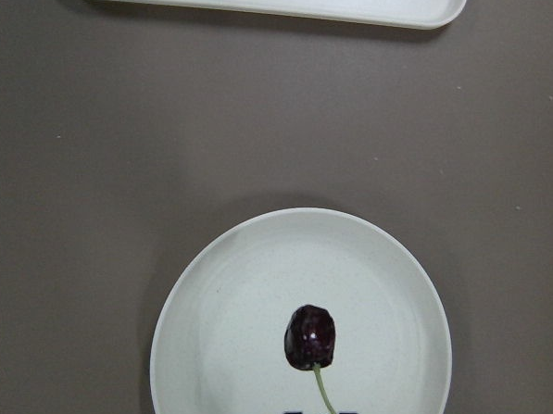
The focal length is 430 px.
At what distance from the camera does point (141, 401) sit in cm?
28.9

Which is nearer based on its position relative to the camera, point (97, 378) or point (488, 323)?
point (97, 378)

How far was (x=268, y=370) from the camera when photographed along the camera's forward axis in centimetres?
29.4

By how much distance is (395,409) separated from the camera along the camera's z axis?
0.298 m

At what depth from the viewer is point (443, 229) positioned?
12.59 inches

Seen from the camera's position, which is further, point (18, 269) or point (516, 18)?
point (516, 18)

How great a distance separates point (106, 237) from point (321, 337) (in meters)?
0.183

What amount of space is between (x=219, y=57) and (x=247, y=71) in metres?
0.022

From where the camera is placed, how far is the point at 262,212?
306 millimetres

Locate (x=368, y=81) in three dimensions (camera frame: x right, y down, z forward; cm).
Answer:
(6.9, -9.4, 32.0)

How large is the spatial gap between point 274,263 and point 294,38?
16.6 centimetres

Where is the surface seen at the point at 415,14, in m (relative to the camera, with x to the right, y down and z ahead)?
(0.105, -0.146, 0.321)

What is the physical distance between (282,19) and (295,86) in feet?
0.166

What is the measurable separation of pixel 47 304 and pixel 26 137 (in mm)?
113

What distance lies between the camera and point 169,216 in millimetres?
299

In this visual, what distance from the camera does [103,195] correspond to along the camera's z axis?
0.295 metres

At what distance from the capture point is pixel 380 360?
303 mm

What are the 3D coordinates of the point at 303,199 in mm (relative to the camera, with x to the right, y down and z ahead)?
(19, -5, 310)

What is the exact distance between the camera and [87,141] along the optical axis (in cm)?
29.6

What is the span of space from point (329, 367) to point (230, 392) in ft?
0.229
